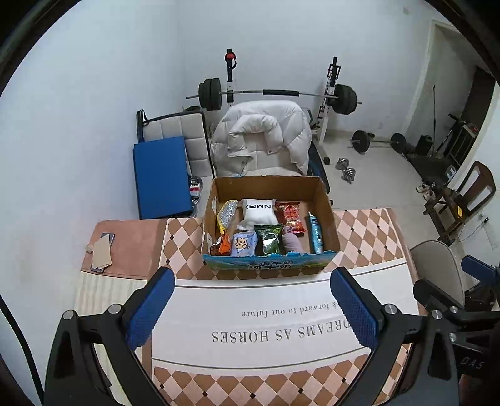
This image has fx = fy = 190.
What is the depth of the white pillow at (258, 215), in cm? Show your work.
Actual span: about 7.7 cm
Opposite edges: (258, 225), (259, 199)
Apparent span = sqrt((259 - 258)^2 + (225 - 199)^2) = 26 px
Depth = focal length * actual span / apparent span = 190 * 7.7 / 26 = 56.3 cm
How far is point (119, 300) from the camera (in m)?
0.42
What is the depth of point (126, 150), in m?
0.77
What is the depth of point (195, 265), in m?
0.51
